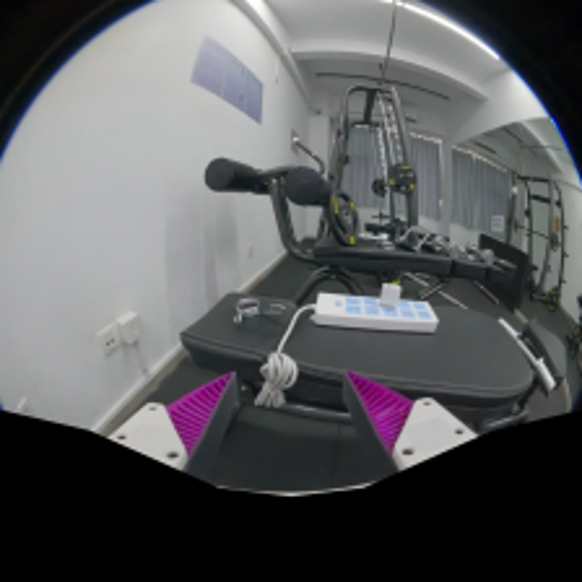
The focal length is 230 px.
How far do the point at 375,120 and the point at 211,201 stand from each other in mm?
3595

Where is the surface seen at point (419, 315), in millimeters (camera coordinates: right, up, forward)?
(304, -61, 476)

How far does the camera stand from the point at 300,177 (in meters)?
0.710

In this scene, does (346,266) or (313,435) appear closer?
(313,435)

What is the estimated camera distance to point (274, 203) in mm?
1026

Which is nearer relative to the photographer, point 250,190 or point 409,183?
point 250,190

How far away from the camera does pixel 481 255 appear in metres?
0.843

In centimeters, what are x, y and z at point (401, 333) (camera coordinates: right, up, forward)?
(24.8, -9.9, 46.4)

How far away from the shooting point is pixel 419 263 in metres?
0.874

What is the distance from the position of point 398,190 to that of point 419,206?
2.582 metres

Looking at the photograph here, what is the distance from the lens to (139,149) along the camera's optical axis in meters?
0.581

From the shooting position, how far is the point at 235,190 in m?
0.874

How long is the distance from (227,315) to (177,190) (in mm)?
725

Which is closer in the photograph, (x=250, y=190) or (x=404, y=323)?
(x=404, y=323)

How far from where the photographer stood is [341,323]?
495 millimetres

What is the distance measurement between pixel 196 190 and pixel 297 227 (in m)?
2.528

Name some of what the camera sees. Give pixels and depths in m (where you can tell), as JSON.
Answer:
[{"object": "dark table", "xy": [287, 352]}, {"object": "white power strip", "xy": [380, 315], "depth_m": 0.482}]

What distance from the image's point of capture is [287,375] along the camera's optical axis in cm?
35.1
